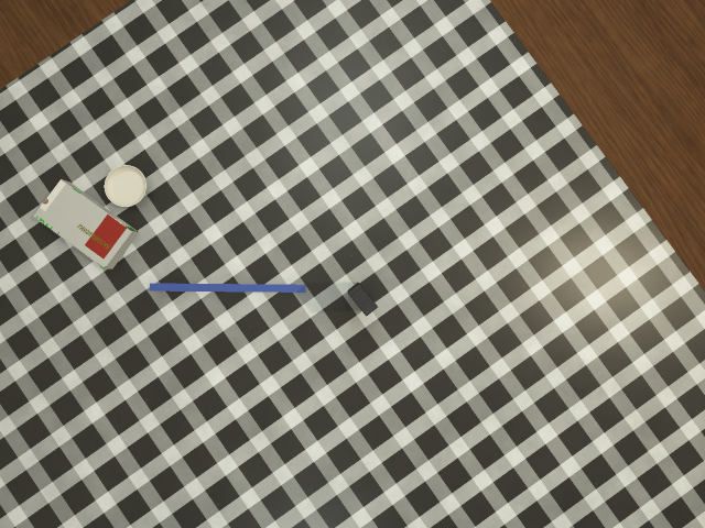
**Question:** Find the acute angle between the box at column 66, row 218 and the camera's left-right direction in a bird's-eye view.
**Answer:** 36 deg

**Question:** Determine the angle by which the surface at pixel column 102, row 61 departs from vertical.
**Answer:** 90 deg

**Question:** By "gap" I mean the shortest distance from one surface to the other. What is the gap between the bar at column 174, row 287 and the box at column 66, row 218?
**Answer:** 0.050 meters

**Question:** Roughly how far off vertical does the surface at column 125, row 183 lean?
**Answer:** 90 deg

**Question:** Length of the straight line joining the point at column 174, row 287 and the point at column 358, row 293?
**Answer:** 0.240 meters

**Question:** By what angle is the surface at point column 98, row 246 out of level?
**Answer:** 0 deg

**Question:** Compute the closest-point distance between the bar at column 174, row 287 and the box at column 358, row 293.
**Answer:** 0.053 meters

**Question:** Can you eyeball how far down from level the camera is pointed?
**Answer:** 88 deg

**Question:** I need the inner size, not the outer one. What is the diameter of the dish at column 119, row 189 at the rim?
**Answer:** 0.051 meters

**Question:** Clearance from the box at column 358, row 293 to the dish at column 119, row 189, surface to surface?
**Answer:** 0.280 meters

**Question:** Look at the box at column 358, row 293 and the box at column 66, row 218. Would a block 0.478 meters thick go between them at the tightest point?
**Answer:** no

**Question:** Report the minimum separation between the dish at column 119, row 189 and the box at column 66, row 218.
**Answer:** 0.012 meters

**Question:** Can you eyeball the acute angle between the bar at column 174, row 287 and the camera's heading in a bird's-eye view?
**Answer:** 90 deg

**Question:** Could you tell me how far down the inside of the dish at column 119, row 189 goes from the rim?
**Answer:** 0.007 meters

